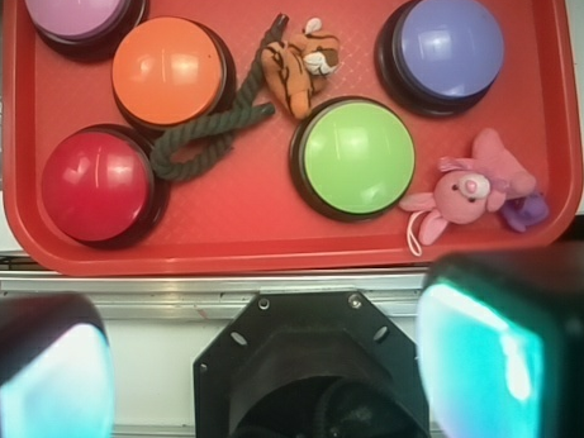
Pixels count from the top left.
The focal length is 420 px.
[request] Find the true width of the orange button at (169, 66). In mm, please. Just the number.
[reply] 72
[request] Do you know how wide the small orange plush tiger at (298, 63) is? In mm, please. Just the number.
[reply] 55
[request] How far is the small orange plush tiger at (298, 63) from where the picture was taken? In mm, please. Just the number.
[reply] 274
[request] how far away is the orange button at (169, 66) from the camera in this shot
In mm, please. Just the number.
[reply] 268
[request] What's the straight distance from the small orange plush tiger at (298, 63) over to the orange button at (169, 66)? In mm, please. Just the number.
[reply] 84
